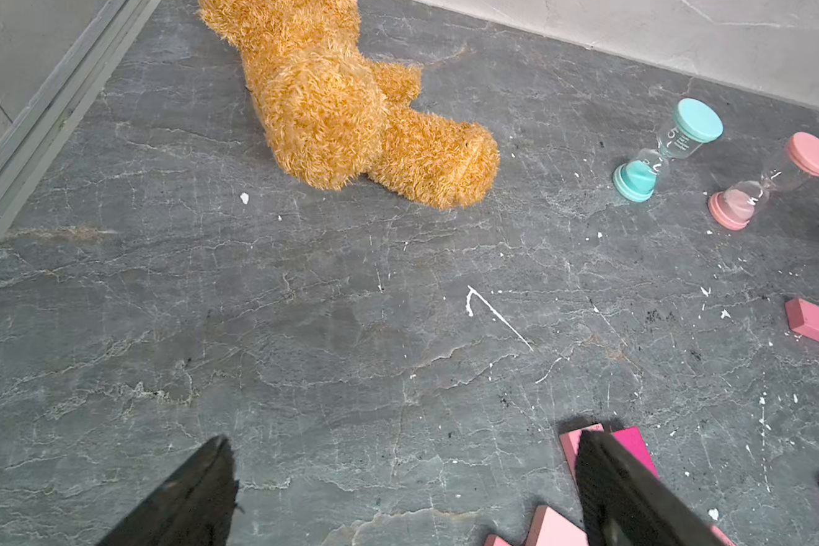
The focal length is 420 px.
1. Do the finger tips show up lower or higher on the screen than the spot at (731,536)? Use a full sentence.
In the 2D image, the finger tips appear higher than the spot at (731,536).
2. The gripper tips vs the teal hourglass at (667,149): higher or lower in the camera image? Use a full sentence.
In the camera image, the gripper tips appear lower than the teal hourglass at (667,149).
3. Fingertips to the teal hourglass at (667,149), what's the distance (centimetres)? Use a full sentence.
The straight-line distance between the gripper tips and the teal hourglass at (667,149) is 40.1 centimeters.
